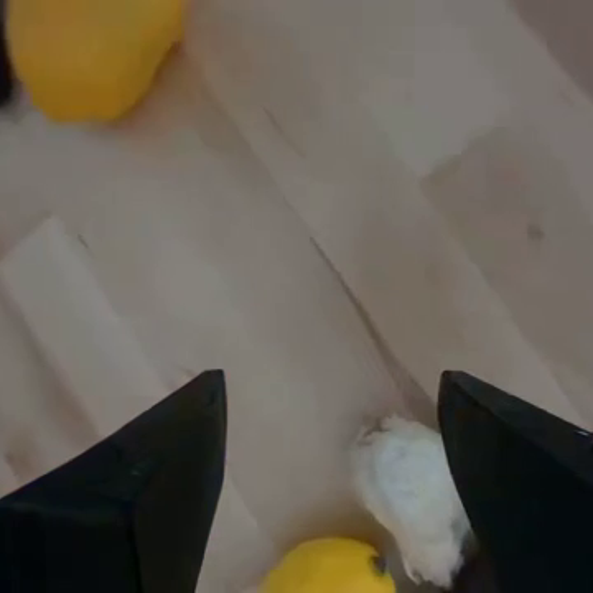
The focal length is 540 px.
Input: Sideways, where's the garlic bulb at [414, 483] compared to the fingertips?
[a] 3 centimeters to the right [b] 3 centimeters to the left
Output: [a]
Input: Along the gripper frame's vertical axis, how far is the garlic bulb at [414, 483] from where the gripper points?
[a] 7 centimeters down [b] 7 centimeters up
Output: [a]
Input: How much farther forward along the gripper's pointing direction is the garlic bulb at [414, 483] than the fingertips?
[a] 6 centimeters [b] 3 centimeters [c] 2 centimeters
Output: [a]
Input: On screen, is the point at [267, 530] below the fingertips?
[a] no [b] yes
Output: [b]
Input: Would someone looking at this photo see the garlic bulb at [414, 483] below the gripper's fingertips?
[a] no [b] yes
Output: [b]
